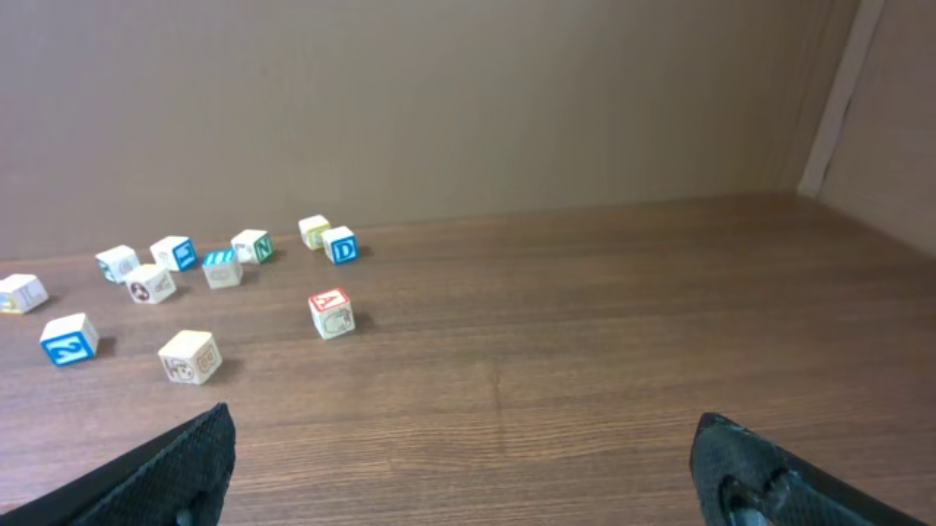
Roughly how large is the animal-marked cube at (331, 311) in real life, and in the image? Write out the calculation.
Physical span ≈ 4.0 cm
Edges: (326, 292), (338, 334)
Span in pixels = √((338 - 326)² + (334 - 292)²) = 44 px
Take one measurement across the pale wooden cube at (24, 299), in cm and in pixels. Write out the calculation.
Physical span ≈ 4.0 cm
Edges: (24, 275), (24, 313)
Span in pixels = 313 - 275 = 38 px
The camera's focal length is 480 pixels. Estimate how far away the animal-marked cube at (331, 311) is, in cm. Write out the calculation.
Depth = focal length · physical span / span in pixels = 480 · 4.0 / 44 = 43.6 cm
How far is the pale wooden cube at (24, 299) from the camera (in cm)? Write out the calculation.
Depth = focal length · physical span / span in pixels = 480 · 4.0 / 38 = 50.5 cm
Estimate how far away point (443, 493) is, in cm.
28.6
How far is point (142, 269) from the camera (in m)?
0.495
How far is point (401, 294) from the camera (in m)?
0.484
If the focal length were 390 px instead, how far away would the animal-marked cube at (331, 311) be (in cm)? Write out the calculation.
Depth = focal length · physical span / span in pixels = 390 · 4.0 / 44 = 35.5 cm
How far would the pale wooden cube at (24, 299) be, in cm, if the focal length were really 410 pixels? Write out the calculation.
Depth = focal length · physical span / span in pixels = 410 · 4.0 / 38 = 43.2 cm
